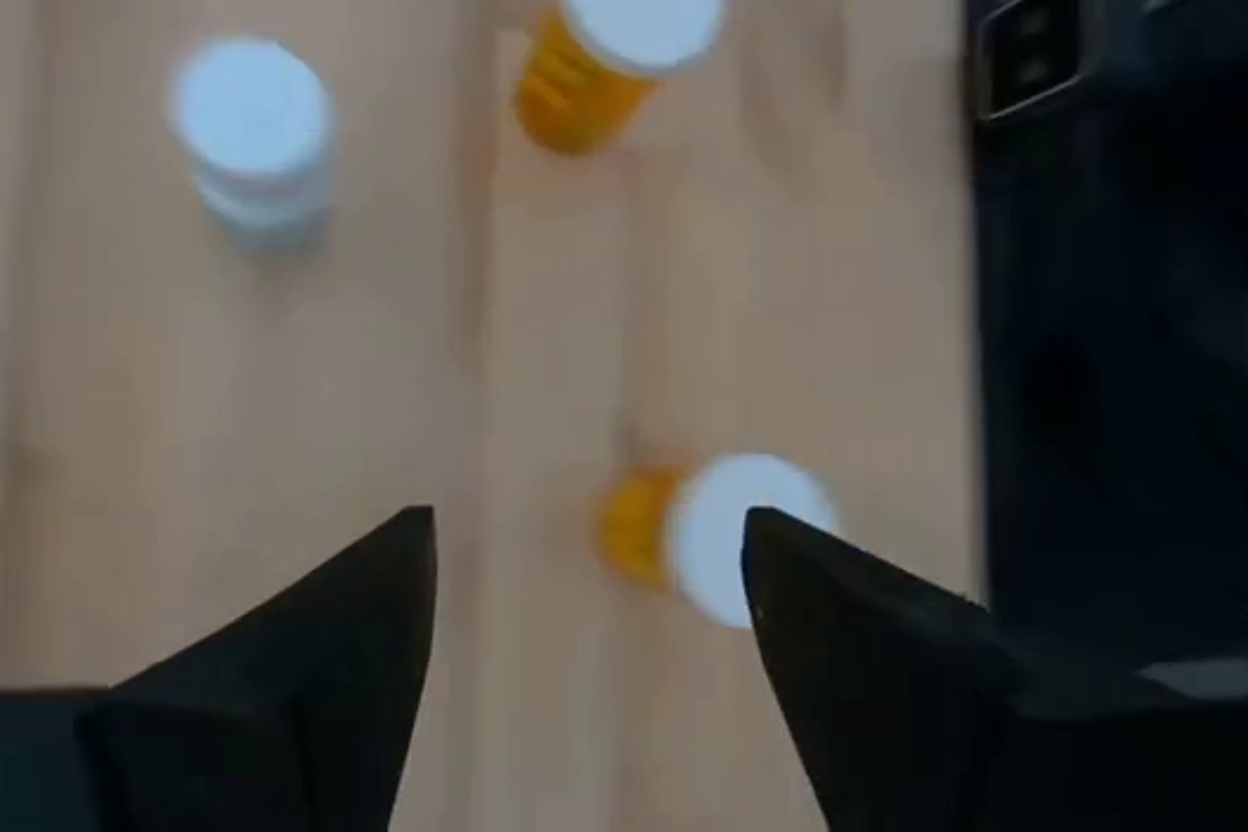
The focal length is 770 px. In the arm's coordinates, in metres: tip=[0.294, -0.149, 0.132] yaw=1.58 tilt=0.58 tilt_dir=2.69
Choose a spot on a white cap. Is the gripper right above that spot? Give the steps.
White cap: at (743, 481)
Spot straight below the gripper: (439, 547)
Gap right in the picture ≈ 0.073 m
Gap up in the picture ≈ 0.017 m
Picture right, in the arm's axes = (cos(yaw), sin(yaw)) = (cos(1.58), sin(1.58)) = (-0.009, 1.000)
Picture up, in the arm's axes = (-sin(yaw), cos(yaw)) = (-1.000, -0.009)
Move = gap right · picture right + gap up · picture up = 0.073 · (-0.009, 1.000) + 0.017 · (-1.000, -0.009) = (-0.018, 0.073) m
New position = tip + move = (0.294, -0.149) + (-0.018, 0.073) = (0.276, -0.076) m
Distance to move = √((-0.018)² + 0.073²) = 0.075 m
Lined up (within 0.02 m)? 0.075 ≥ 0.02, so no
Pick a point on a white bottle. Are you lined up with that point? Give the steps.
White bottle: at (254, 119)
Spot straight below the gripper: (439, 547)
Gap right in the picture ≈ -0.056 m
Gap up in the picture ≈ 0.097 m
Picture right, in the arm's axes = (cos(yaw), sin(yaw)) = (cos(1.58), sin(1.58)) = (-0.009, 1.000)
Picture up, in the arm's axes = (-sin(yaw), cos(yaw)) = (-1.000, -0.009)
Move = gap right · picture right + gap up · picture up = -0.056 · (-0.009, 1.000) + 0.097 · (-1.000, -0.009) = (-0.096, -0.057) m
New position = tip + move = (0.294, -0.149) + (-0.096, -0.057) = (0.198, -0.206) m
Distance to move = √((-0.096)² + (-0.057)²) = 0.112 m
Lined up (within 0.02 m)? 0.112 ≥ 0.02, so no
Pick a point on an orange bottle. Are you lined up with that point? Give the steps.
Orange bottle: at (627, 29)
Spot straight below the gripper: (439, 547)
Gap right in the picture ≈ 0.033 m
Gap up in the picture ≈ 0.132 m
Picture right, in the arm's axes = (cos(yaw), sin(yaw)) = (cos(1.58), sin(1.58)) = (-0.009, 1.000)
Picture up, in the arm's axes = (-sin(yaw), cos(yaw)) = (-1.000, -0.009)
Move = gap right · picture right + gap up · picture up = 0.033 · (-0.009, 1.000) + 0.132 · (-1.000, -0.009) = (-0.132, 0.032) m
New position = tip + move = (0.294, -0.149) + (-0.132, 0.032) = (0.162, -0.117) m
Distance to move = √((-0.132)² + 0.032²) = 0.136 m
Lined up (within 0.02 m)? 0.136 ≥ 0.02, so no
